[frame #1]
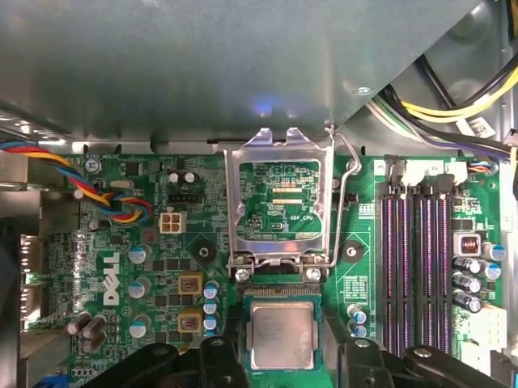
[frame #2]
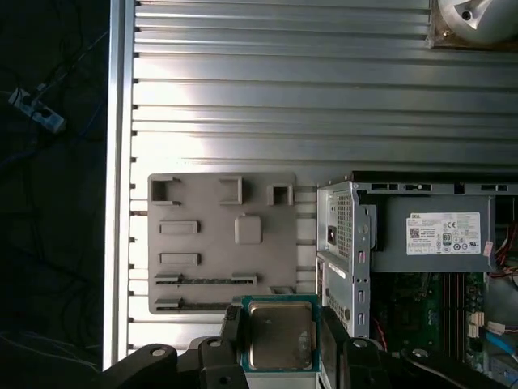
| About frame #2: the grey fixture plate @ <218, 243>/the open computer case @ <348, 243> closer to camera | The open computer case. |
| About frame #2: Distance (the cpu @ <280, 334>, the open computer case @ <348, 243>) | 0.208 m. |
